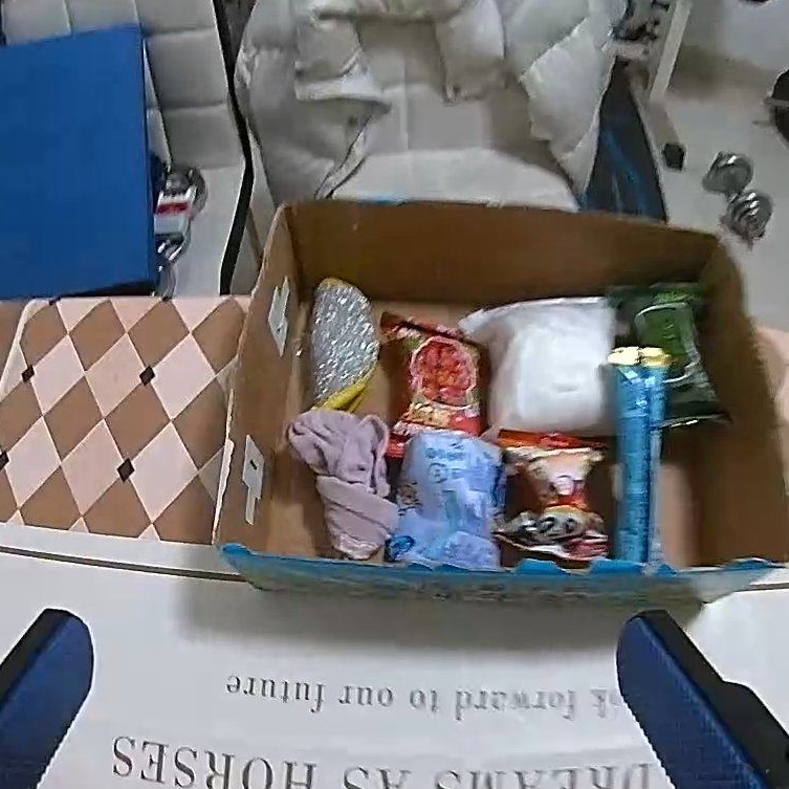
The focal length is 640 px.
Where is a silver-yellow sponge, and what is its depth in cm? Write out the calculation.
Pixel: (343, 349)
Edge pixels: (307, 343), (379, 343)
Span in the image = 379 − 307 = 72 px
True span ≈ 5.6 cm
Depth = focal length × true span / span in the image = 640 × 5.6 / 72 = 49.8 cm
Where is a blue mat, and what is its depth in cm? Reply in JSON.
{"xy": [60, 160], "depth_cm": 90.1}
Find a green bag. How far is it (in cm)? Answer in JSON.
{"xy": [673, 349], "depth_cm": 43.0}
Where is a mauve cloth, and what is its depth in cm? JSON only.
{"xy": [348, 464], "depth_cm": 42.9}
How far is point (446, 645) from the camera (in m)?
0.429
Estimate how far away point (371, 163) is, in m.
1.077
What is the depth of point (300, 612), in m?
0.444
